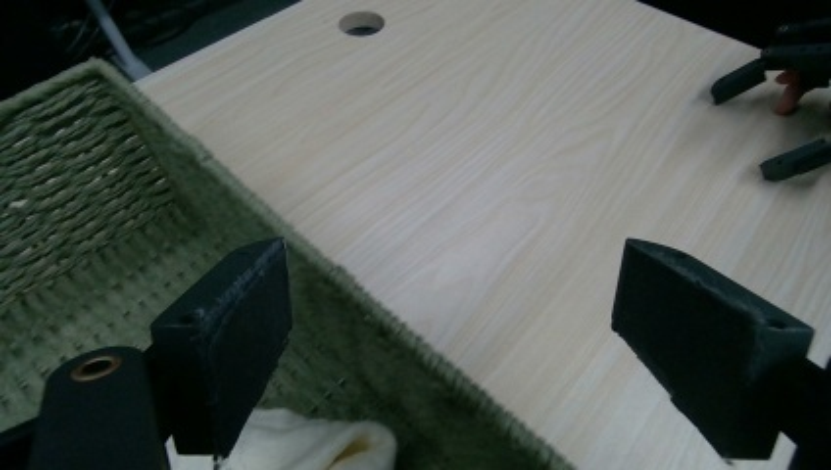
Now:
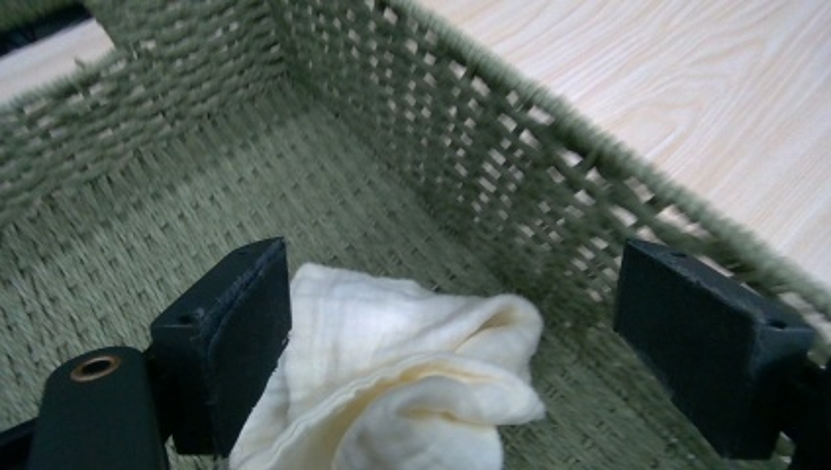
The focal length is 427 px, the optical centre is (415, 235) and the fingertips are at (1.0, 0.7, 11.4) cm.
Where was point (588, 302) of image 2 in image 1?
[432, 425]
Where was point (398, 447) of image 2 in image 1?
out of view
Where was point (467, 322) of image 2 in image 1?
[323, 455]
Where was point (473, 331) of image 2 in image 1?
[330, 463]
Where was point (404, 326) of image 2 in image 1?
[264, 467]
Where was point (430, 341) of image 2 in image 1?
out of view
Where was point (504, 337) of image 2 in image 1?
[358, 467]
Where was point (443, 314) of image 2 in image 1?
[302, 449]
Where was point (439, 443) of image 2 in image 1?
out of view
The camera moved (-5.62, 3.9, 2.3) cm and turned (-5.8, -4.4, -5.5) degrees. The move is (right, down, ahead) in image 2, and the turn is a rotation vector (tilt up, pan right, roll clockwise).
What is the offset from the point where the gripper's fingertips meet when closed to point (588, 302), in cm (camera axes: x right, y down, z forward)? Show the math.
Same point in image 1: (432, 425)
Lens distortion: small
Corrected for the turn = (432, 425) rotated by (5.8, 4.4, 5.5) degrees = (448, 378)
Parallax in x = 448 - 588 = -140 px
Pixels from centre = 448 - 415 = 33 px
Depth = (focal length · move right - pixels from centre · move ahead) / parallax = (427 · (-5.62) - 33 · 2.3) / (-140) = (-2399.74 - 75.9) / (-140) = -2475.64 / (-140) = 17.7 cm
Right of the camera = (x - centre x) · depth / focal length = (588 - 415) · 17.7 / 427 = 7.2 cm
Down from the camera = (y - centre y) · depth / focal length = (302 - 235) · 17.7 / 427 = 2.8 cm
Offset = (right, down, depth) - fingertips = (7.2, 2.8, 17.7) - (1.0, 0.7, 11.4) = (6.2, 2.1, 6.3) cm
Is that point where the fingertips would close? no
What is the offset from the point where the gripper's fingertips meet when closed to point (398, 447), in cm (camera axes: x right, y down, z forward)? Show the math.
Same point in image 1: out of view, so can't triangulate
Depth ≈ 14.7 cm
Right of the camera = (x - centre x) · depth / focal length = (398 - 415) · 14.7 / 427 = -0.6 cm
Down from the camera = (y - centre y) · depth / focal length = (447 - 235) · 14.7 / 427 = 7.3 cm
Offset = (right, down, depth) - fingertips = (-0.6, 7.3, 14.7) - (1.0, 0.7, 11.4) = (-1.6, 6.6, 3.3) cm
Is that point where the fingertips would close? no
